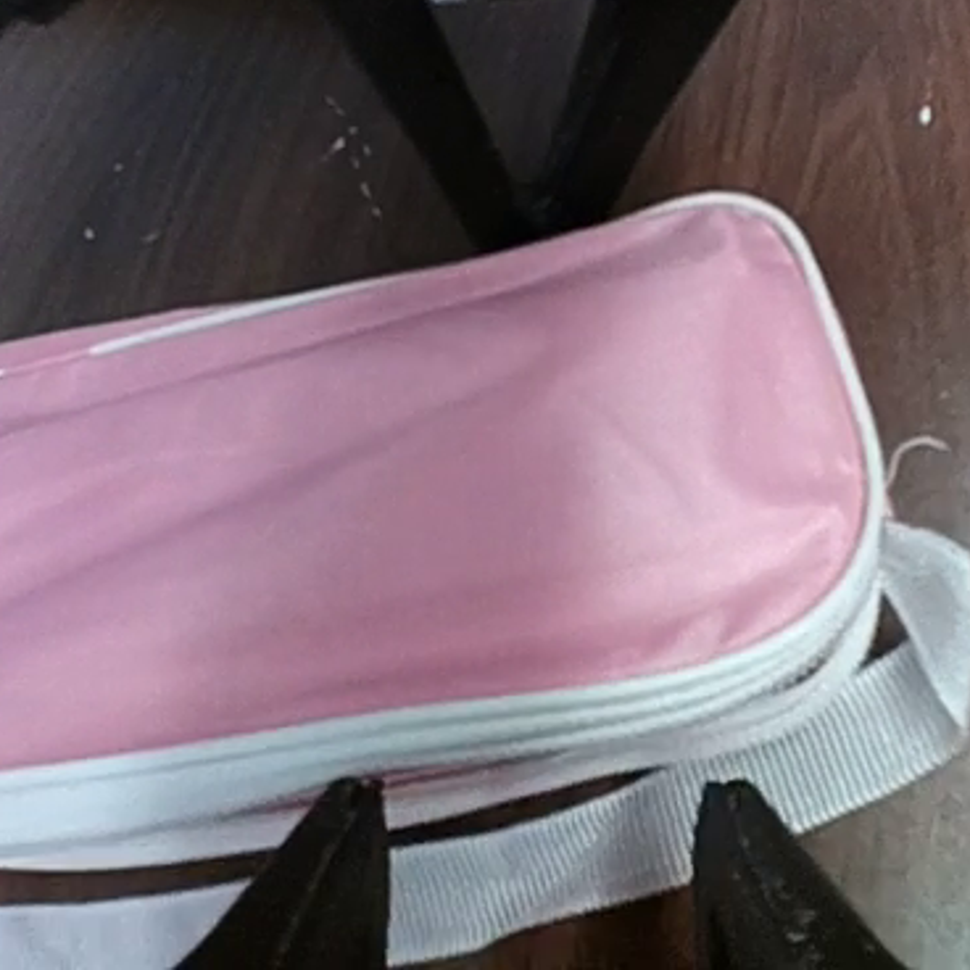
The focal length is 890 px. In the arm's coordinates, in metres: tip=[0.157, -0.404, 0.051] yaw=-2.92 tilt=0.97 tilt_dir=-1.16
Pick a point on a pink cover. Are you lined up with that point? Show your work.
Pink cover: at (570, 462)
Spot straight below the gripper: (601, 825)
Error right in the image ~ 0.000 m
Error up in the image ~ 0.053 m
Image right, in the arm's axes = (cos(yaw), sin(yaw)) = (cos(-2.92), sin(-2.92)) = (-0.976, -0.220)
Image up, in the arm's axes = (-sin(yaw), cos(yaw)) = (0.220, -0.976)
Move = error right * image right + error up * image up = 0.000 * (-0.976, -0.220) + 0.053 * (0.220, -0.976) = (0.012, -0.052) m
Target = tip + move = (0.157, -0.404) + (0.012, -0.052) = (0.169, -0.456) m
Distance to move = sqrt(0.012**2 + (-0.052)**2) = 0.053 m
Lined up (within 0.02 m)? 0.053 >= 0.02, so no
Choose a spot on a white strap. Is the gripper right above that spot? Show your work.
White strap: at (465, 892)
Spot straight below the gripper: (601, 825)
Error right in the image ~ -0.022 m
Error up in the image ~ -0.011 m
Image right, in the arm's axes = (cos(yaw), sin(yaw)) = (cos(-2.92), sin(-2.92)) = (-0.976, -0.220)
Image up, in the arm's axes = (-sin(yaw), cos(yaw)) = (0.220, -0.976)
Move = error right * image right + error up * image up = -0.022 * (-0.976, -0.220) + (-0.011) * (0.220, -0.976) = (0.019, 0.016) m
Target = tip + move = (0.157, -0.404) + (0.019, 0.016) = (0.176, -0.388) m
Distance to move = sqrt(0.019**2 + 0.016**2) = 0.025 m
Lined up (within 0.02 m)? 0.025 >= 0.02, so no
